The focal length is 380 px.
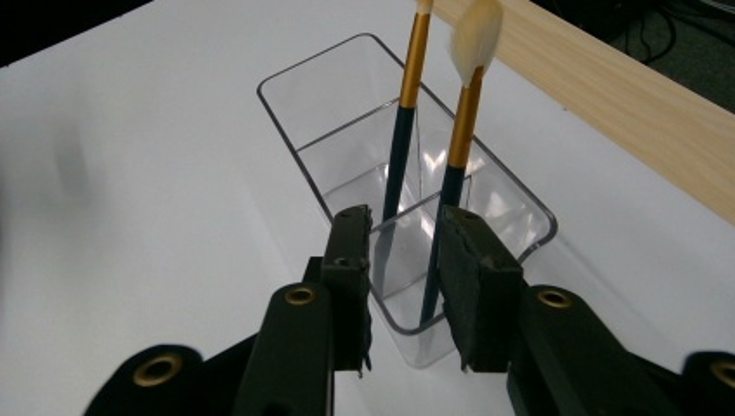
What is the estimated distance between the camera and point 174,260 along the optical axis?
25.2 cm

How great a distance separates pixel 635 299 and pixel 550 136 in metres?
0.117

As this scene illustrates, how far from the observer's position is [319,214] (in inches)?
9.94

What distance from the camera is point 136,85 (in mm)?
359

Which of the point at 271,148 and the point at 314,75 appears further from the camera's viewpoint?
the point at 271,148

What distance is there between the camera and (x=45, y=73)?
388 mm

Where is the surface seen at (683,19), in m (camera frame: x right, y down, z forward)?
(1.153, -0.686, 1.366)

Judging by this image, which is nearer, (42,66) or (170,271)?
(170,271)

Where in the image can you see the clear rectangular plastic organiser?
[295,130]

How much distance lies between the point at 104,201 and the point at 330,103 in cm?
21.5

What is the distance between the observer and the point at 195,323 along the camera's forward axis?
22.7 cm

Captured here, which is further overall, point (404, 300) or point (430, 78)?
point (430, 78)

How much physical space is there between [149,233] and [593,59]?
381mm

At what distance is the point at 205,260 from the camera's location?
0.249 m

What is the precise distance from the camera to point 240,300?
0.755 feet

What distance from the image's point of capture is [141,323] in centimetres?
23.3

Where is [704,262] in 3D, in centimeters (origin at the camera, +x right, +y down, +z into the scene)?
(18.3, 3.0, 20.3)

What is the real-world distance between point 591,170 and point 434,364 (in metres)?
0.160
